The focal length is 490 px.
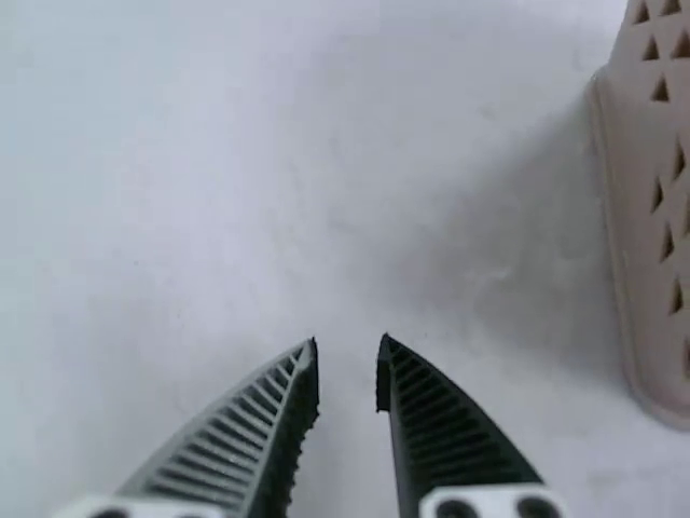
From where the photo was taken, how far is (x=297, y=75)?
0.738 ft

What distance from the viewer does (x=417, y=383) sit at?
0.109 m

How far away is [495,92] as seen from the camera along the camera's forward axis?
0.204 meters

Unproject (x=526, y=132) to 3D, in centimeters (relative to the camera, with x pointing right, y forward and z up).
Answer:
(7.8, 19.8, 4.8)

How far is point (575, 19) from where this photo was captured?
0.205m

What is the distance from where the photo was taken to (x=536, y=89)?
202 mm

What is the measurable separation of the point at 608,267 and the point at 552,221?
2.5cm

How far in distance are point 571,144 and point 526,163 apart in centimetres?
1.9

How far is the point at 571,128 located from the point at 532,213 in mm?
39

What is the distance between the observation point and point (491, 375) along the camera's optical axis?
17.5 cm

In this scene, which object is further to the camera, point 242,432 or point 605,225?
point 605,225

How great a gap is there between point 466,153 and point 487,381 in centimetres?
8.9

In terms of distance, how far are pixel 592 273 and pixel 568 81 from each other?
3.15 inches

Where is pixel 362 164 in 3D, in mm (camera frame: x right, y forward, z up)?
(12, 207, 37)

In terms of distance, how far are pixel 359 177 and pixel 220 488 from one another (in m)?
0.147

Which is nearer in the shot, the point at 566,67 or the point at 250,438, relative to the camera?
the point at 250,438

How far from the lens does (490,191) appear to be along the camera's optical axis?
7.64 inches

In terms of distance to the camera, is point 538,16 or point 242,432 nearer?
point 242,432

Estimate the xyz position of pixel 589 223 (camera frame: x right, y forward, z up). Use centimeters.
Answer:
(9.6, 18.5, 1.1)

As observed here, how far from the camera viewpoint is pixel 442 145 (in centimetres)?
20.3

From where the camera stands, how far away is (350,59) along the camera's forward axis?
222mm
